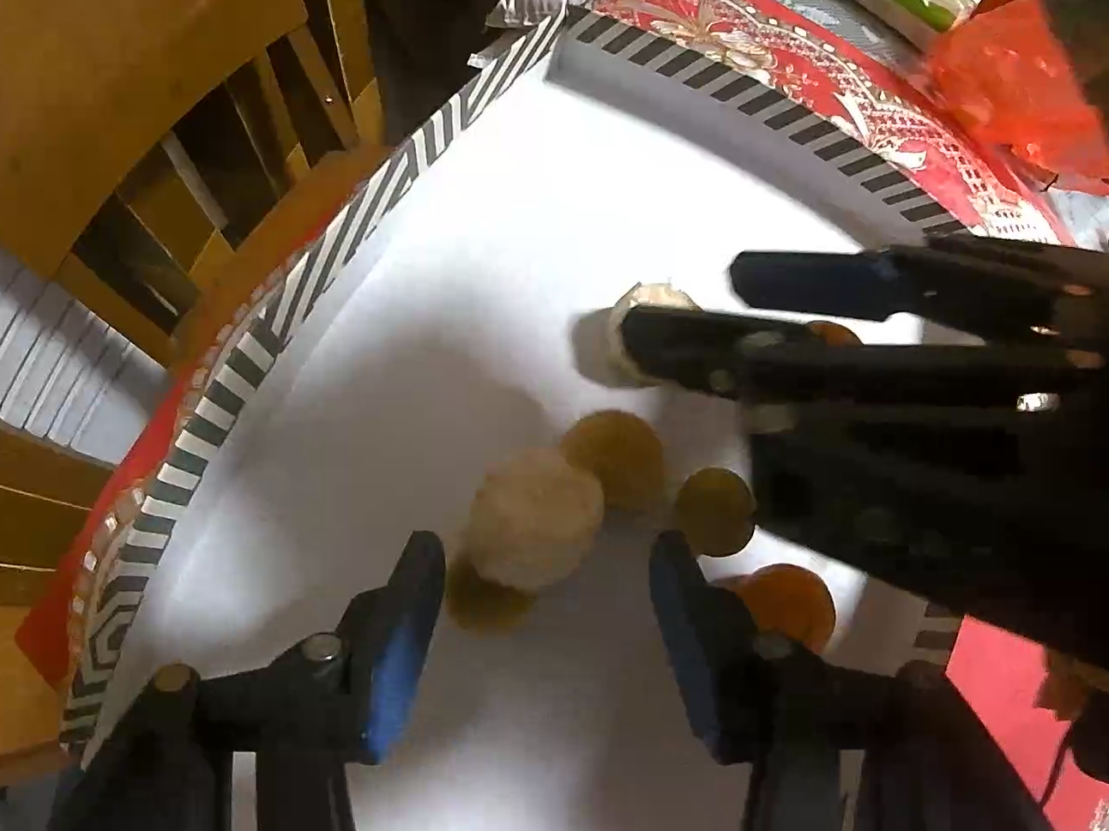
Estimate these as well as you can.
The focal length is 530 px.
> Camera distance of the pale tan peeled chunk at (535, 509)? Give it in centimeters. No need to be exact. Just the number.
12
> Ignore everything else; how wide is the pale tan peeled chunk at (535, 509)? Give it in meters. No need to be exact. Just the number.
0.03
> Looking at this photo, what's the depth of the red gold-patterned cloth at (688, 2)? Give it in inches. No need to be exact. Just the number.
10
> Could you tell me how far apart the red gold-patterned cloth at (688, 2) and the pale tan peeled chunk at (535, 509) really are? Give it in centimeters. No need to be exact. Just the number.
31
